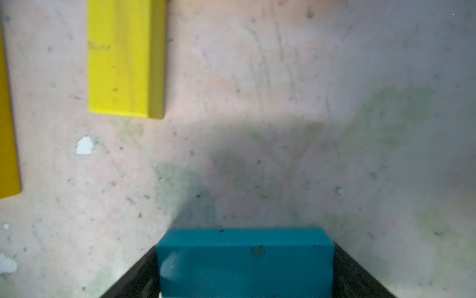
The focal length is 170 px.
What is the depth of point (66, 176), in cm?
10.1
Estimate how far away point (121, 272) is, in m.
0.106
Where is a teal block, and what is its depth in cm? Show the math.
Position in the image: (260, 262)
Edges: (158, 263), (332, 262)
Size in pixels = √((332 - 158)² + (263 - 262)²) = 174 px
Actual size ≈ 8.3 cm
Distance = focal length · actual size / size in pixels = 170 · 8.3 / 174 = 8.1 cm
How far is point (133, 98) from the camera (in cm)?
7.9
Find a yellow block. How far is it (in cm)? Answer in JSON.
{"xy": [126, 24], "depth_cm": 7.6}
